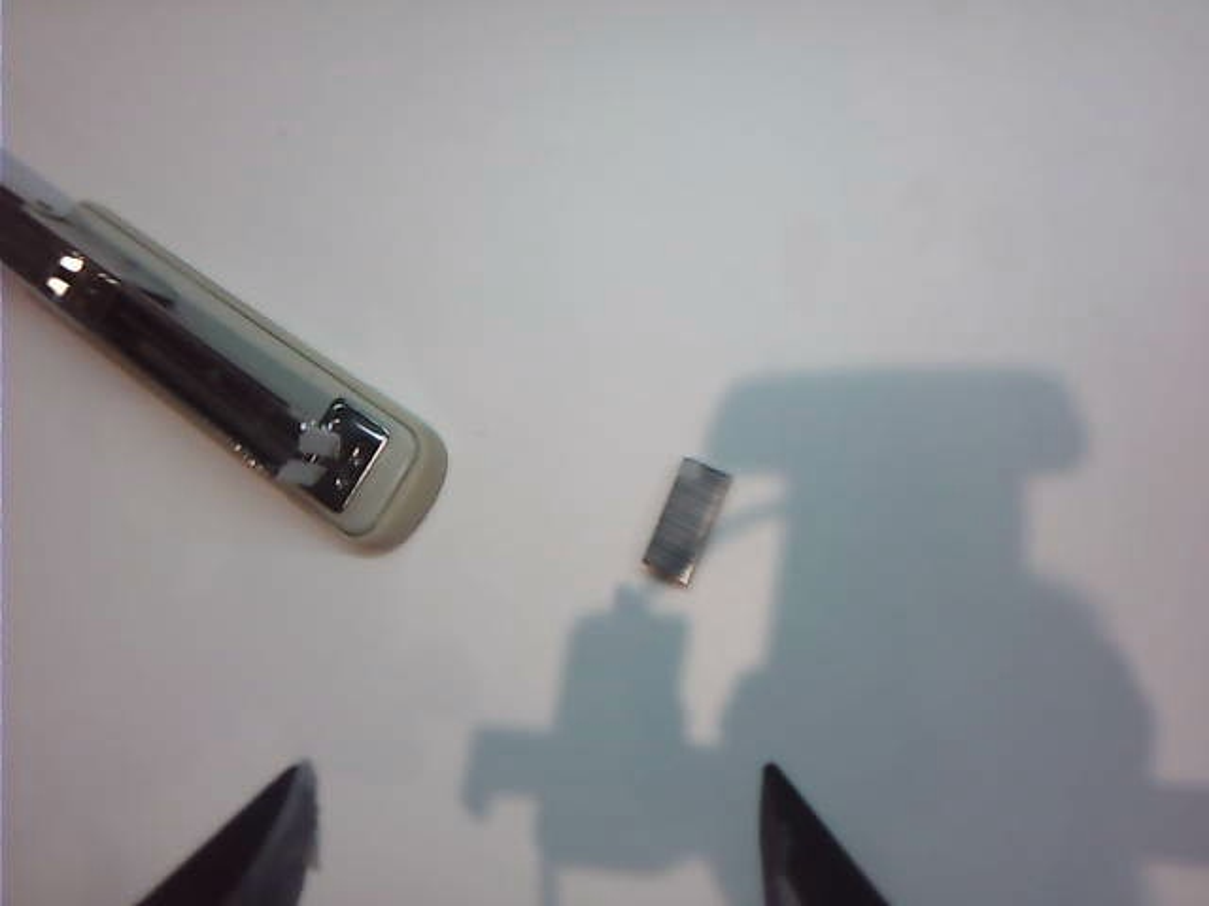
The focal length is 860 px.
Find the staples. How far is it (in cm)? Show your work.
Position in the image: (684, 523)
Edges: (661, 582), (709, 467)
Size in pixels = √((709 − 661)² + (582 − 467)²) = 125 px
True size ≈ 3.2 cm
Depth = focal length × true size ÷ size in pixels = 860 × 3.2 ÷ 125 = 22.0 cm
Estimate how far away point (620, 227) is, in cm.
23.4
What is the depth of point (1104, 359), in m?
0.20
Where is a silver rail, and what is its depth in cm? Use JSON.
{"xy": [191, 369], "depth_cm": 22.8}
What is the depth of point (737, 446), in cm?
21.7
